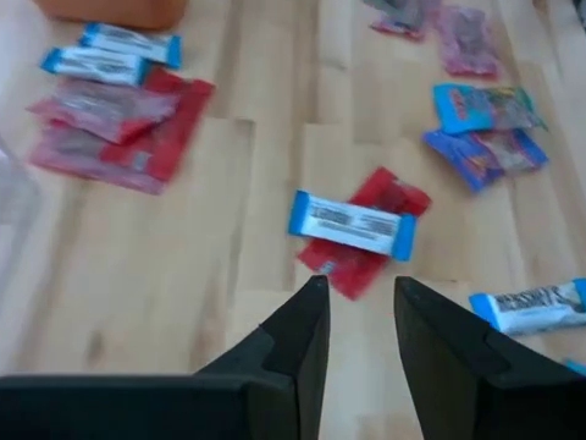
(1) Say the depth of point 115,284. I need it in centimeters.
Solution: 28.7 centimetres
(2) How far is point 507,207 from point 366,185, in centimeters?
Solution: 12.0 centimetres
(3) distance point 549,116 and point 115,284
I need it in centimeters.
Solution: 40.9 centimetres
